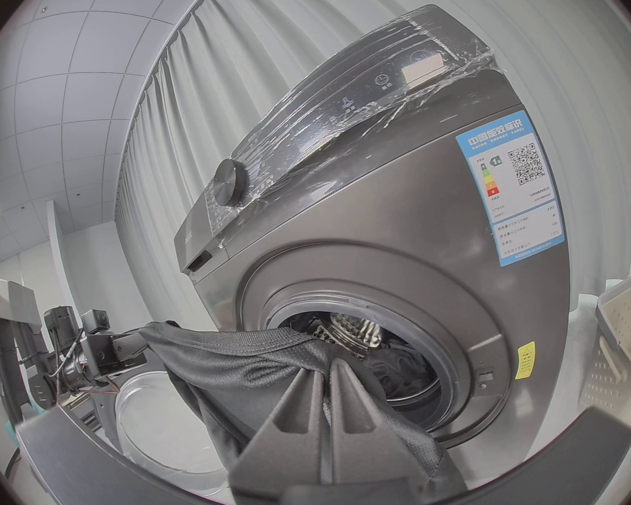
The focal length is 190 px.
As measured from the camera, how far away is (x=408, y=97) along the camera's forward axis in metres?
0.110

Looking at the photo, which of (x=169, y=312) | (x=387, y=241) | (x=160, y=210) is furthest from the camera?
(x=169, y=312)

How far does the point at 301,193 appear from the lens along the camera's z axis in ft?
0.609

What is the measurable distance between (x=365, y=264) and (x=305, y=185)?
9.7cm

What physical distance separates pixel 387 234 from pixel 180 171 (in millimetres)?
1509

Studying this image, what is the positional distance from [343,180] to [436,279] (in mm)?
121

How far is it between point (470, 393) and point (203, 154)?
1.425 metres

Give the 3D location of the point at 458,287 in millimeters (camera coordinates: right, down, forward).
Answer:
(127, 31, 145)

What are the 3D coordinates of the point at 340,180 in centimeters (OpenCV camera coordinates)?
(2.2, -6.3, 16.3)

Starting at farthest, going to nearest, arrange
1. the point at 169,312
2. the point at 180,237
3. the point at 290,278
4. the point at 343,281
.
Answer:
the point at 169,312, the point at 180,237, the point at 290,278, the point at 343,281

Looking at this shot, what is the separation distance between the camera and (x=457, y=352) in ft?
0.538

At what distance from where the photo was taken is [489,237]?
11.9 cm

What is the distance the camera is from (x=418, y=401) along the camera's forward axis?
27.0 centimetres

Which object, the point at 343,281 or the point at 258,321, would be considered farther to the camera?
the point at 258,321

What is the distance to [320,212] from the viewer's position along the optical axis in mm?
185

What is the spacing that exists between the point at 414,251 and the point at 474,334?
0.113 m

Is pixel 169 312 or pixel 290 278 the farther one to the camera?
pixel 169 312

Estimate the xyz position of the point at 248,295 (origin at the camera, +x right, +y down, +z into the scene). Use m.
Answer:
(-0.111, 0.070, 0.305)

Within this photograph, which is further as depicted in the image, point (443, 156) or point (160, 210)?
point (160, 210)

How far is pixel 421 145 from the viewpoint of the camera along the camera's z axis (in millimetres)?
125

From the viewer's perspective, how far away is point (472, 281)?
0.446 feet

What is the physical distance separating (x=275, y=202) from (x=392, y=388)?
39.7cm

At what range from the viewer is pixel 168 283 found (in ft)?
6.044
